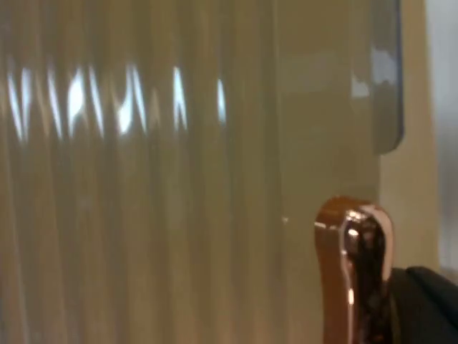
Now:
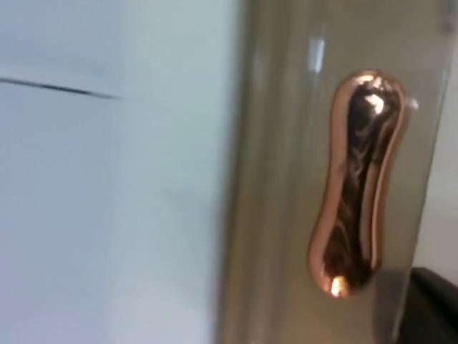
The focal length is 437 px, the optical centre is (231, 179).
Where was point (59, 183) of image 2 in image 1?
out of view
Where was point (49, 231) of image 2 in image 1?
out of view
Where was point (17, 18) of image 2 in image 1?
out of view
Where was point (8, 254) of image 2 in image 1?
out of view
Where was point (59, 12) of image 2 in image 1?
out of view
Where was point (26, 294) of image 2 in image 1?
out of view
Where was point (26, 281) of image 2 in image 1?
out of view
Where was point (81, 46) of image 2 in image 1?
out of view
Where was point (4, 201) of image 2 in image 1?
out of view
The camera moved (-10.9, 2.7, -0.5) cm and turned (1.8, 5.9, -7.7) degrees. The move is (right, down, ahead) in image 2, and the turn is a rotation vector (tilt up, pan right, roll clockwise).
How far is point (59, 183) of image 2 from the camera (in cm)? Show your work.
In image 1: out of view, so can't triangulate
Depth ≈ 37.4 cm
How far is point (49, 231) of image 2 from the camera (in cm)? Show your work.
In image 1: out of view, so can't triangulate
Depth ≈ 37.7 cm
